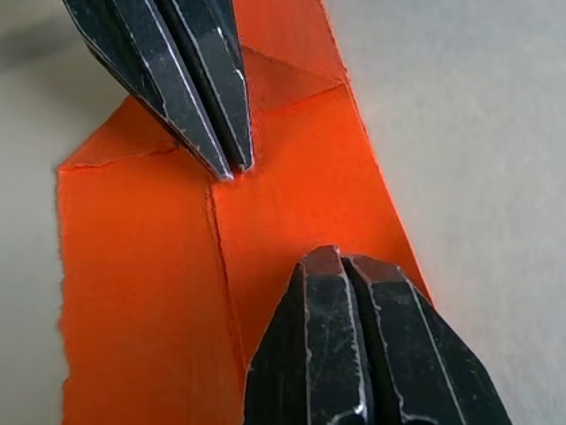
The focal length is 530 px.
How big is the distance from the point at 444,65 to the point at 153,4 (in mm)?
68

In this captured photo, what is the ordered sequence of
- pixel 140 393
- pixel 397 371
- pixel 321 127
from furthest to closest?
pixel 321 127 → pixel 140 393 → pixel 397 371

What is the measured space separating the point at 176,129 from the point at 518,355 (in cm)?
7.8

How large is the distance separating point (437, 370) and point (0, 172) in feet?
0.369

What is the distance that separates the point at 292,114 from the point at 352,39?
0.027 metres

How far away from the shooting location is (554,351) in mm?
93

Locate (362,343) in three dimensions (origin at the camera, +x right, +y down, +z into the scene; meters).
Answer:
(0.010, 0.017, 0.068)

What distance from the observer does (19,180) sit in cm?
12.7

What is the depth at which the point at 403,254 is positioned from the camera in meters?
0.106

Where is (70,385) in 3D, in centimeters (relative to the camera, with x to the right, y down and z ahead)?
(-4.1, 3.3, 10.3)

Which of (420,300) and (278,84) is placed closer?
(420,300)

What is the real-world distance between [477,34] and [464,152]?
0.035 meters

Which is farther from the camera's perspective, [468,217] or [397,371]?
[468,217]

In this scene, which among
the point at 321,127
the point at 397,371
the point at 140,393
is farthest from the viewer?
the point at 321,127

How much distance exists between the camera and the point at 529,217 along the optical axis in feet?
0.345

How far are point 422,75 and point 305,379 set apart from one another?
8.7cm

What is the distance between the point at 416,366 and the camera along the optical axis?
6.3 cm

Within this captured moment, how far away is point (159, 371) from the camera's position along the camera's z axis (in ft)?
0.325

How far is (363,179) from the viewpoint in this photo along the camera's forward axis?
11.5 cm

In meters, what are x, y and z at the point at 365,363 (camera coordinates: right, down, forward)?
(0.010, 0.019, 0.065)

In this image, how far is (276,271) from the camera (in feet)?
0.350

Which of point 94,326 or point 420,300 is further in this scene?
point 94,326

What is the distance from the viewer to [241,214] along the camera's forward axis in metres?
0.115
